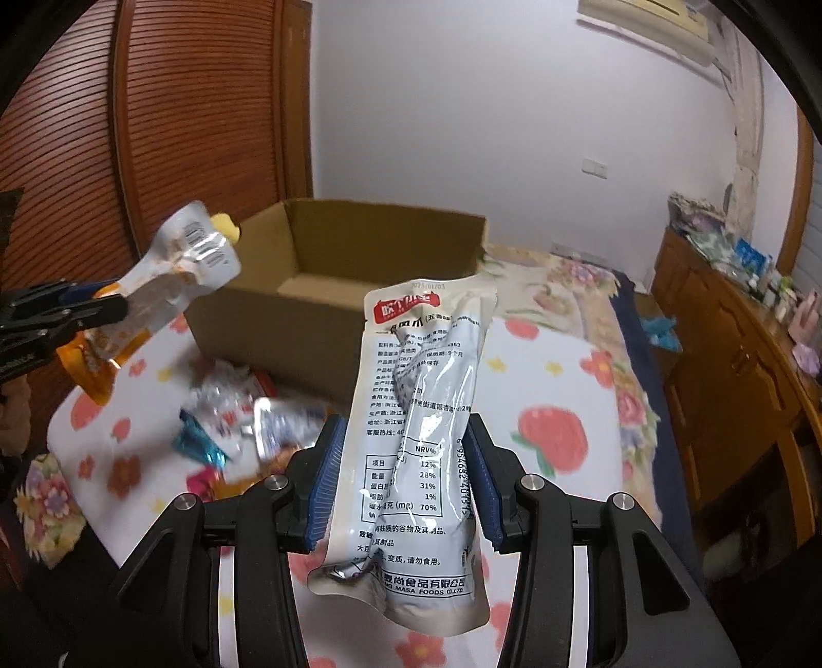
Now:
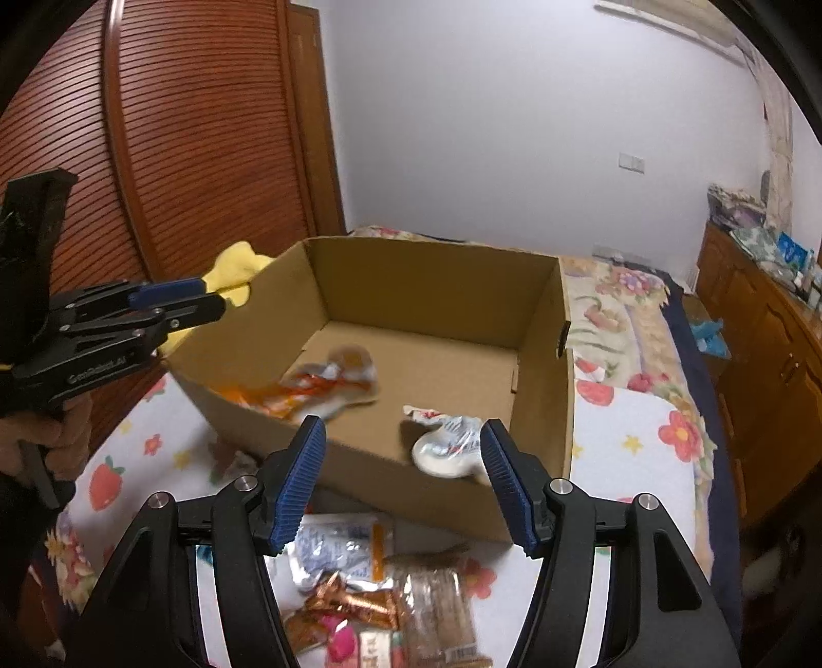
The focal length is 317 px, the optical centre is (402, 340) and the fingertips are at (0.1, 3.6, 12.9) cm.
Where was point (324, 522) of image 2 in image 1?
[286, 405]
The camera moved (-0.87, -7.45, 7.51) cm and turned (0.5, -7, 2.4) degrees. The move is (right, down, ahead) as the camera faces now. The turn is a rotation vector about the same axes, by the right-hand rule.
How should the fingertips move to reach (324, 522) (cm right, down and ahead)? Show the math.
Same point in image 1: (286, 405)
Lens distortion: too large to triangulate
Estimated depth ~ 21.1 cm
Right of the camera ~ -6.1 cm
Down from the camera ~ 14.1 cm
From the fingertips = (right, down, depth) - fingertips = (-6.1, 14.1, 21.1) - (0.1, 3.6, 12.9) = (-6.2, 10.5, 8.2) cm
Between the fingers? no
